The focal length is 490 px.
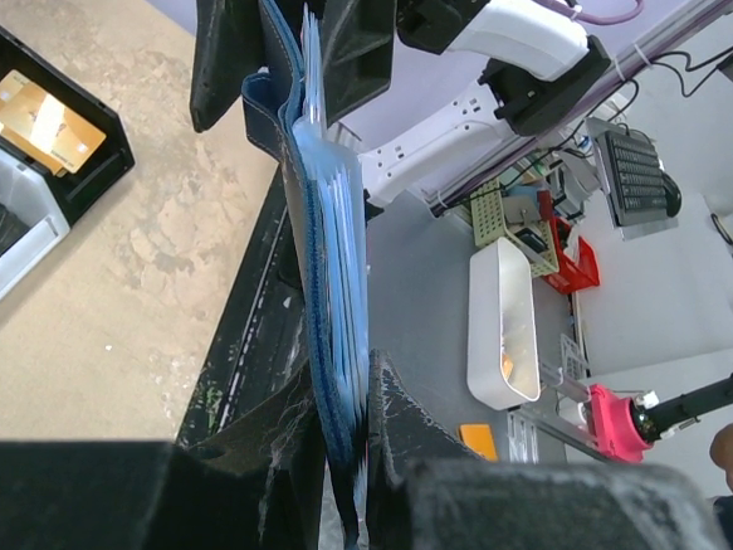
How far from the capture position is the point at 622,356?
8.981 feet

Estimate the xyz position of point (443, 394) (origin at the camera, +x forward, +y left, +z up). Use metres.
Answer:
(0.784, -0.124, -0.193)

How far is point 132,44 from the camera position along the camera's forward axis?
695 millimetres

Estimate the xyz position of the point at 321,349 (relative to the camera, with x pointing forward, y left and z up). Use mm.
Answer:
(98, 9, -15)

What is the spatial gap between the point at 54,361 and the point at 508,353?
704mm

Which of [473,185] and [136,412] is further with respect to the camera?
[473,185]

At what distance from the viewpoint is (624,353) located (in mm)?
2743

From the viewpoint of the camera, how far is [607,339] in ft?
9.409

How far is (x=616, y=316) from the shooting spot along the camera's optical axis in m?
2.897

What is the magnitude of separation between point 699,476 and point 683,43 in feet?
6.287

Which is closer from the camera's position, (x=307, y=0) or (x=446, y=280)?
(x=307, y=0)

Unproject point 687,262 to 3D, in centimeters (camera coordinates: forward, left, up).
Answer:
(269.7, -181.6, 7.1)

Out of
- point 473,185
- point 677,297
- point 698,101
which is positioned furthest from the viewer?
point 677,297

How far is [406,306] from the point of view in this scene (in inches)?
32.38

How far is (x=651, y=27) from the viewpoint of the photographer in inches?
28.54

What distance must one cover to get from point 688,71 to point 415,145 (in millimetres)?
395

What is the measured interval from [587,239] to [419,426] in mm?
3599

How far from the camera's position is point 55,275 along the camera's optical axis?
496 mm

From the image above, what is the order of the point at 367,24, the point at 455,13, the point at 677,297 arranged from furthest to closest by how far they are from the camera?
the point at 677,297
the point at 455,13
the point at 367,24

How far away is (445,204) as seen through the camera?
3.286 ft

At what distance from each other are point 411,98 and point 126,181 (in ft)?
1.656

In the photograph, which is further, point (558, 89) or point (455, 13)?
point (558, 89)

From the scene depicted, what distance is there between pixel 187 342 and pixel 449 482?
567mm
